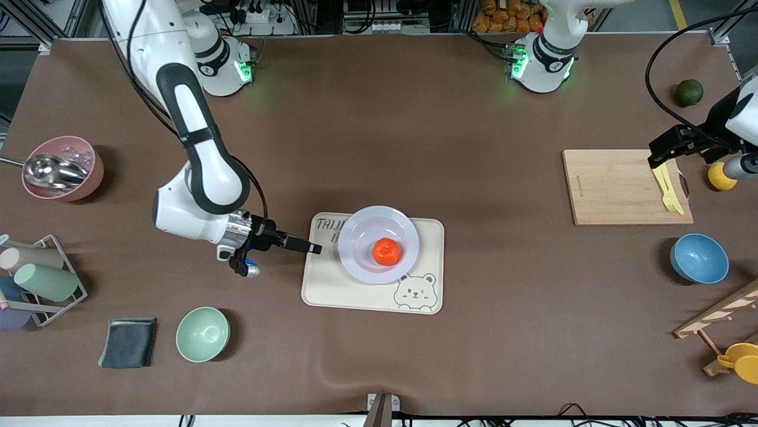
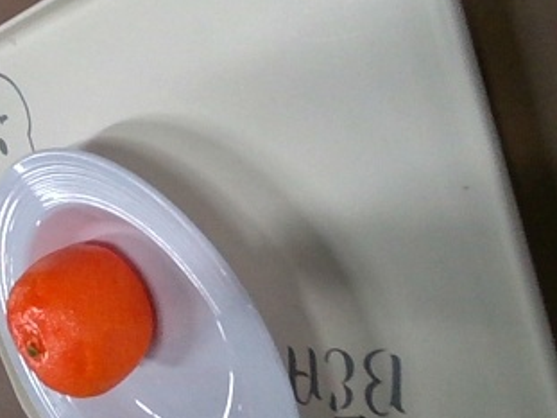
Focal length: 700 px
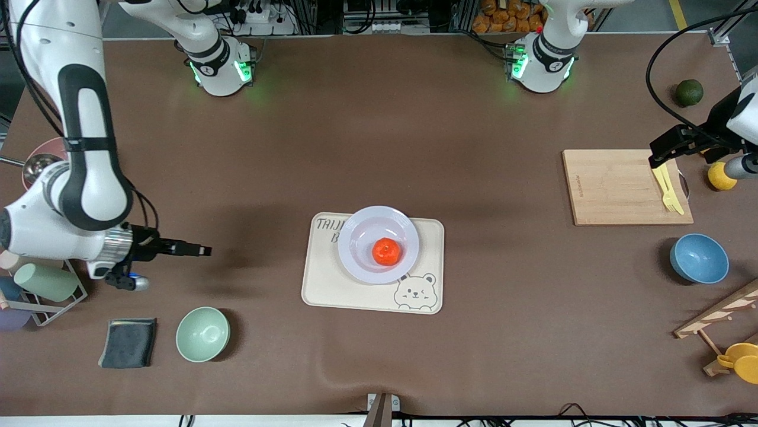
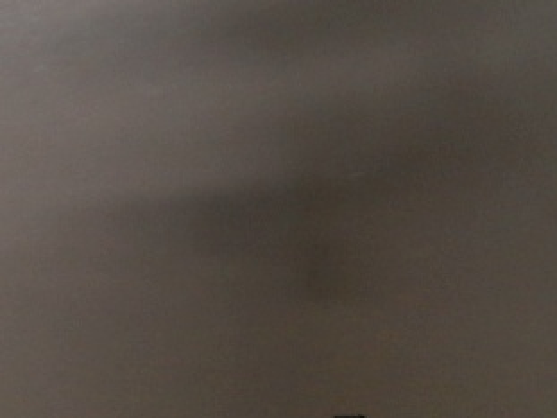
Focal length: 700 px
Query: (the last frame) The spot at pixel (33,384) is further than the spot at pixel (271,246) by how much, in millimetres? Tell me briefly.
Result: 80 millimetres behind.
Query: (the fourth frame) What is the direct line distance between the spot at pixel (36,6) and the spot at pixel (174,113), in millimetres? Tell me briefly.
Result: Looks like 81 millimetres.
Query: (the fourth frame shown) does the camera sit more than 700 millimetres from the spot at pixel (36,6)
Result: No.
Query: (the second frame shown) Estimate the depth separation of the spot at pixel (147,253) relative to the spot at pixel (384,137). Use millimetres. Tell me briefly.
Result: by 104 millimetres
